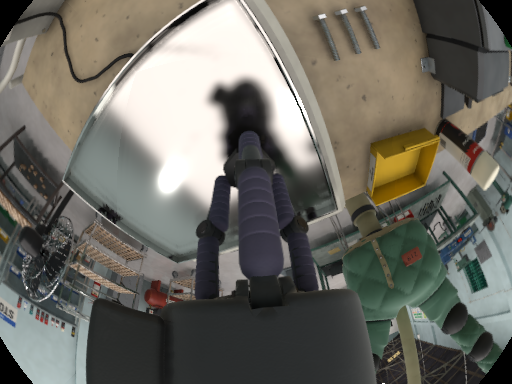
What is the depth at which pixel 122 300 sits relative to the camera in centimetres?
222.0

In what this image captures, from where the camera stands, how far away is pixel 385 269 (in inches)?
15.26

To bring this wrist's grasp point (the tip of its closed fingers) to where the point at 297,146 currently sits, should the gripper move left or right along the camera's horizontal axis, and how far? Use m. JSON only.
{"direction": "right", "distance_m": 0.041}

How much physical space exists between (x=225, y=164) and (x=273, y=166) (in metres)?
0.036

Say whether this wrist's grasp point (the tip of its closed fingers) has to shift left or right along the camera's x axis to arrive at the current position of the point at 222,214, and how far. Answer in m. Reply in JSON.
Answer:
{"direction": "left", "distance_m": 0.017}

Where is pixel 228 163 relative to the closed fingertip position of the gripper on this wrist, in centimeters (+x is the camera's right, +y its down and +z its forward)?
(-1.5, -0.9, -0.6)

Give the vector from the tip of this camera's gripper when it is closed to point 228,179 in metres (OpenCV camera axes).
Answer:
(-0.017, 0.001, 0.004)

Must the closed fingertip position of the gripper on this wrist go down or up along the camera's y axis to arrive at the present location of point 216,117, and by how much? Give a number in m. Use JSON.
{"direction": "up", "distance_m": 0.047}

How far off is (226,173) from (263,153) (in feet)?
0.103

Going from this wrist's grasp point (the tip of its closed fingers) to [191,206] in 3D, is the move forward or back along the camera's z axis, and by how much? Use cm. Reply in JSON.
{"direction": "forward", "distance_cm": 6.5}

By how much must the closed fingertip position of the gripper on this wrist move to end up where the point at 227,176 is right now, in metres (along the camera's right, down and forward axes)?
(-0.017, -0.001, 0.002)

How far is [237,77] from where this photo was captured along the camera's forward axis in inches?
4.20

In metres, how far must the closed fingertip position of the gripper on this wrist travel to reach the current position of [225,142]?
0.039

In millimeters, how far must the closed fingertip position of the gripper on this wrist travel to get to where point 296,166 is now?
57

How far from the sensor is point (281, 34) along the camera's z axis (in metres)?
0.100

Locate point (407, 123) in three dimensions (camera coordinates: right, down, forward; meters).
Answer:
(0.291, -0.132, 0.234)

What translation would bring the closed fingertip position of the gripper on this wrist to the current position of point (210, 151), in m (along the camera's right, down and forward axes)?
(-0.035, -0.024, 0.018)

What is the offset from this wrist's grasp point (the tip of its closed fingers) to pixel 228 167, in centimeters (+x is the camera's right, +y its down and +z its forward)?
(-1.5, -0.7, -0.4)

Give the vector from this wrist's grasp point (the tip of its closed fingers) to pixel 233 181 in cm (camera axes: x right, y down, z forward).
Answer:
(-1.3, 0.3, 0.4)
